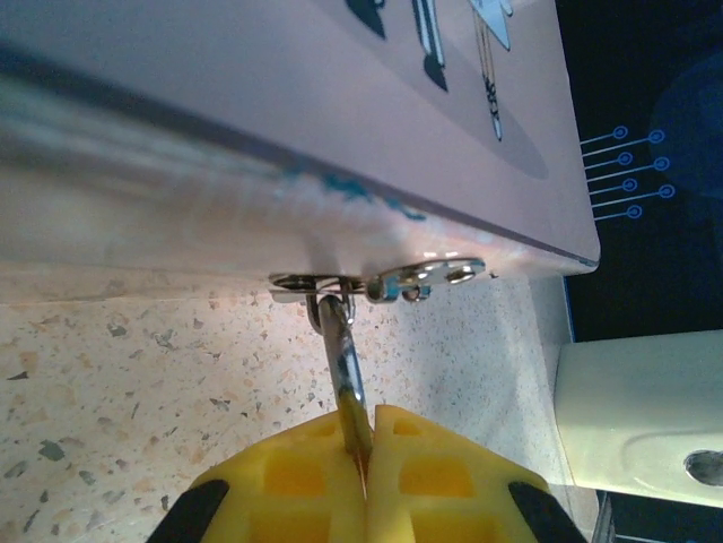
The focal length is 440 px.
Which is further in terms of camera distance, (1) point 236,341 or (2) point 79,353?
(1) point 236,341

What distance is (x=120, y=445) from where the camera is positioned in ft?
0.317

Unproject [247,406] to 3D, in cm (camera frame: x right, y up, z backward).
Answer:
(-3.3, -3.9, -12.7)

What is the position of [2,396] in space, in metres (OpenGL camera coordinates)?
(-0.067, -0.023, -0.081)

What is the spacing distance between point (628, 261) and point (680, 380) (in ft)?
0.783

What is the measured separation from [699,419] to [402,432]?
40.4cm

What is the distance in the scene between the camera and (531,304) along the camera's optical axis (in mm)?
409

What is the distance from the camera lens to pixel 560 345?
0.490m

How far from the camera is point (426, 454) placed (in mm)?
70

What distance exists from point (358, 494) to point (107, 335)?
70 mm

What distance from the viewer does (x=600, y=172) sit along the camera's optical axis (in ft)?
1.988

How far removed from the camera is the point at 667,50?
22.22 inches

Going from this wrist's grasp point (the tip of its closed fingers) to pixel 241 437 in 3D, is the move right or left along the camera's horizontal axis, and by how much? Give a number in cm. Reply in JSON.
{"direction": "left", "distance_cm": 3.5}

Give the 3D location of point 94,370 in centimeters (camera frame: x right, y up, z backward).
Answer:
(-5.8, -2.2, -9.4)

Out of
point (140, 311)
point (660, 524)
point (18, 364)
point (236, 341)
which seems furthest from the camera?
point (660, 524)

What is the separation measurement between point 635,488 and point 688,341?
0.484 feet

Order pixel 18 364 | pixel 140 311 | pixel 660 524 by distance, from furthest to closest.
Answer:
pixel 660 524
pixel 140 311
pixel 18 364

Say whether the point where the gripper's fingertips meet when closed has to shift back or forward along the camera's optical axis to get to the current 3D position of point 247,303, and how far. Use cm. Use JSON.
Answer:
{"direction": "forward", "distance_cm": 3.9}

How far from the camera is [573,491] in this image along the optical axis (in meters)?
0.441

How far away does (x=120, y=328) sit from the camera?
0.100 meters

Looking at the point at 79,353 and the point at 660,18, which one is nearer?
the point at 79,353

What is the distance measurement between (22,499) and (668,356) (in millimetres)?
484

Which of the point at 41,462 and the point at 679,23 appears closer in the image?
the point at 41,462

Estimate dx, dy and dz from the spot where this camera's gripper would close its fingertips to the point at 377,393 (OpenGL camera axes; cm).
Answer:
(0.6, -1.6, -8.8)

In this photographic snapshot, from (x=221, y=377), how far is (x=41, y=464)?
0.145 feet

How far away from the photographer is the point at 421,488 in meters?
0.064

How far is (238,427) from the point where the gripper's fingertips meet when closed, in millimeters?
47
